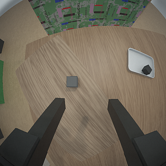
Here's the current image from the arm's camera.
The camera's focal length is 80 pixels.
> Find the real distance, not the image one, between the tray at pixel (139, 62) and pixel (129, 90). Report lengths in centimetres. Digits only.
11.7
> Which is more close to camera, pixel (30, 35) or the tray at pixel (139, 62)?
tray at pixel (139, 62)
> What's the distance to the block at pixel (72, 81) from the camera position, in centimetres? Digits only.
20.9
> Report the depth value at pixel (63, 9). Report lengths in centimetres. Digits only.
36.3
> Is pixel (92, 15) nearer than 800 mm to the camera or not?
yes
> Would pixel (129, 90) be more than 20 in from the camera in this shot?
no
